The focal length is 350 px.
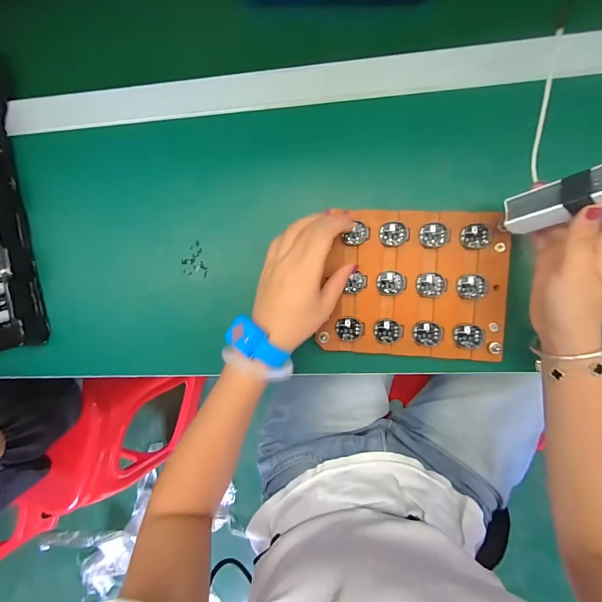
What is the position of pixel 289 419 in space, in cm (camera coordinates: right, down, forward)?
(-1.6, 16.3, 48.0)

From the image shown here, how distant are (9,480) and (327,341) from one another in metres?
0.616

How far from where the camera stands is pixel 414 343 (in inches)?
14.20

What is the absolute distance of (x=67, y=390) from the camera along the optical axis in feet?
2.043

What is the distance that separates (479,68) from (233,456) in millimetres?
876

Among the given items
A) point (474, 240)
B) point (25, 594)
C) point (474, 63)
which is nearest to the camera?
point (474, 240)

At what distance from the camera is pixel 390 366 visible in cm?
37.6

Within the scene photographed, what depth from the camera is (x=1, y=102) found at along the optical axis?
1.339 feet

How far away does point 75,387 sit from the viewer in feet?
2.110

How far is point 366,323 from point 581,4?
2.170 m

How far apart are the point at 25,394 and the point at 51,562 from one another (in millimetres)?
1334

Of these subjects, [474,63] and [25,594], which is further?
[25,594]

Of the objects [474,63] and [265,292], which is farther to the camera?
[474,63]

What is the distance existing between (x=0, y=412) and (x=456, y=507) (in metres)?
0.623

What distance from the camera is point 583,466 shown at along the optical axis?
0.293m

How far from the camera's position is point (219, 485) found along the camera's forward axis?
0.327 meters

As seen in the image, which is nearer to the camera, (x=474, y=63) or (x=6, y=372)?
(x=6, y=372)

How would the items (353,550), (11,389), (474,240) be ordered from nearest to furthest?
(353,550), (474,240), (11,389)

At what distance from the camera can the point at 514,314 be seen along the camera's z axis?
1.218 ft

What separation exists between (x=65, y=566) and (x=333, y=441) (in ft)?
5.341

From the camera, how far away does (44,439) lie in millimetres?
589

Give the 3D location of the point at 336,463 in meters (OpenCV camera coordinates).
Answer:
(0.043, 0.199, 0.424)

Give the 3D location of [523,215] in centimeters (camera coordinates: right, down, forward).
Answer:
(18.5, -7.1, 28.8)
